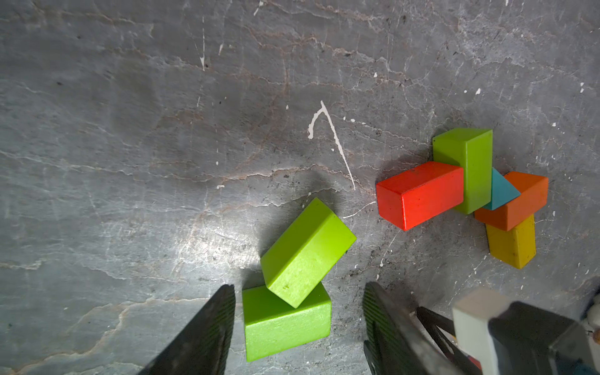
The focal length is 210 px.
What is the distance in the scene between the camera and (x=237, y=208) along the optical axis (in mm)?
142

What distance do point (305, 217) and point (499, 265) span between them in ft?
0.928

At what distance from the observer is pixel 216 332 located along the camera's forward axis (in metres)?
0.073

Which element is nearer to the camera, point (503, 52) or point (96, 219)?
point (96, 219)

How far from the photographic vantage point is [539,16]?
19.2 centimetres

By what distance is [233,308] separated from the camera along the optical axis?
8.9cm

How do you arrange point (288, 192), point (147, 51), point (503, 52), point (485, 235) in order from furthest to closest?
point (485, 235) > point (503, 52) > point (288, 192) > point (147, 51)

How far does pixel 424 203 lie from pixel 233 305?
0.467 feet

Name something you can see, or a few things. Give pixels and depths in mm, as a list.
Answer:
- orange bar (516, 201): 194 mm
- green bar (471, 162): 162 mm
- red bar (420, 194): 153 mm
- yellow bar (513, 242): 216 mm
- teal triangle (500, 191): 182 mm

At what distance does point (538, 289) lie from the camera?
31.5cm

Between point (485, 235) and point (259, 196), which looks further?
point (485, 235)

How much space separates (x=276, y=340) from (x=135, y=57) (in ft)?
0.583

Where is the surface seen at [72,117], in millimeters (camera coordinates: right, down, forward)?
(-114, -30, 106)

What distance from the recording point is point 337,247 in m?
0.139

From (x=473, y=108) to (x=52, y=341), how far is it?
346 millimetres

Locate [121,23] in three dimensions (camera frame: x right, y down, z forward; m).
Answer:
(-0.088, -0.073, 0.104)

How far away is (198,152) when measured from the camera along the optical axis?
127mm

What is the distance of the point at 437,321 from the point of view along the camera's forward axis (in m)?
0.209
